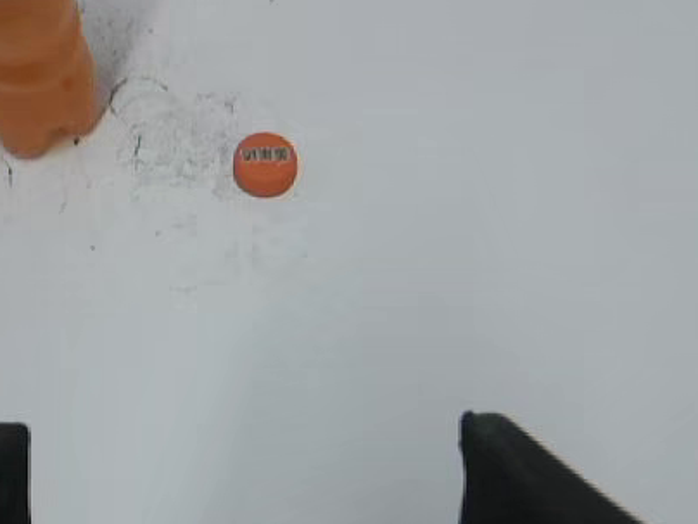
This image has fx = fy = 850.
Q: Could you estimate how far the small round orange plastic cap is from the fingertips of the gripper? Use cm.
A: 26.7 cm
